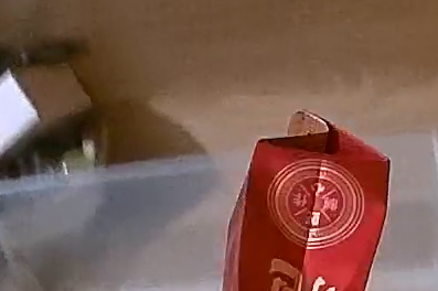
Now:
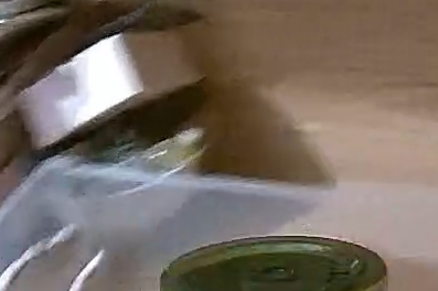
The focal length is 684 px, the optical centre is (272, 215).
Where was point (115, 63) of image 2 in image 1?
[18, 97]
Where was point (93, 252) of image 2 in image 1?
[24, 264]
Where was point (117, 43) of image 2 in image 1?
[16, 79]
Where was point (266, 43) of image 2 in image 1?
[141, 59]
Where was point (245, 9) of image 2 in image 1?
[118, 33]
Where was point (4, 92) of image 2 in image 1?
out of view
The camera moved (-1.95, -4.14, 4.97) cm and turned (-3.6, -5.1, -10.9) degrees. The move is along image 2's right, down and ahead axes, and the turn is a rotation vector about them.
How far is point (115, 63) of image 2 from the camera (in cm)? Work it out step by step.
Same point in image 1: (18, 97)
Lens distortion: too large to triangulate
Estimated depth ≈ 33.1 cm
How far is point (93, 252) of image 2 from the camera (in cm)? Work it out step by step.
Same point in image 1: (24, 264)
Lens distortion: too large to triangulate
Estimated depth ≈ 34.9 cm
